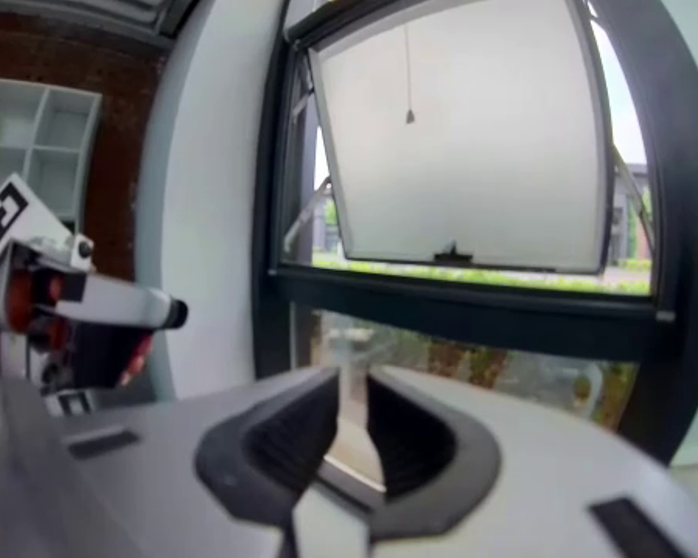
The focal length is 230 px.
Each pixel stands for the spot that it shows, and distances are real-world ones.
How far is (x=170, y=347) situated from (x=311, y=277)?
0.394 meters

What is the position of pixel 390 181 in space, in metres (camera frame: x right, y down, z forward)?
(0.133, -0.307, 0.689)

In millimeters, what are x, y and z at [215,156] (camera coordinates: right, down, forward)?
(-355, -316, 515)

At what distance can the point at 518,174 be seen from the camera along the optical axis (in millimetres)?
478

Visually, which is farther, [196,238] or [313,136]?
[313,136]

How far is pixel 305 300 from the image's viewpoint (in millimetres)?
588

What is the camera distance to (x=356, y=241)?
0.866 m

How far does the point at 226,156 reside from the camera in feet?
1.774

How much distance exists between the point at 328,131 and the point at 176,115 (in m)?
0.482

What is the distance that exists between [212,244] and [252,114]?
0.412m

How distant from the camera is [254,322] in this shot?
26.71 inches

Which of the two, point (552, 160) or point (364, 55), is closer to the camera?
point (552, 160)

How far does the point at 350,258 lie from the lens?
0.865 m

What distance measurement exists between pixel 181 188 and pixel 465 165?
73.1 centimetres

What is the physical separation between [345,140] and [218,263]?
1.860ft

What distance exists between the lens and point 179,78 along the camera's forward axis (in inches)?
16.70

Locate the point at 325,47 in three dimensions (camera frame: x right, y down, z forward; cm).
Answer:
(-8.3, -79.0, 57.8)

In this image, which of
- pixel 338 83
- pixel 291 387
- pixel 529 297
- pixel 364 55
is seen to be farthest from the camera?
pixel 338 83

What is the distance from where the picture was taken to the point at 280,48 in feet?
1.779

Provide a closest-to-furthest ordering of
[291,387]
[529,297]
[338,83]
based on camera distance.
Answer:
1. [291,387]
2. [529,297]
3. [338,83]

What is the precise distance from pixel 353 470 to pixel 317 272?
27.07 inches

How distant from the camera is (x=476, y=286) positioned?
0.350m
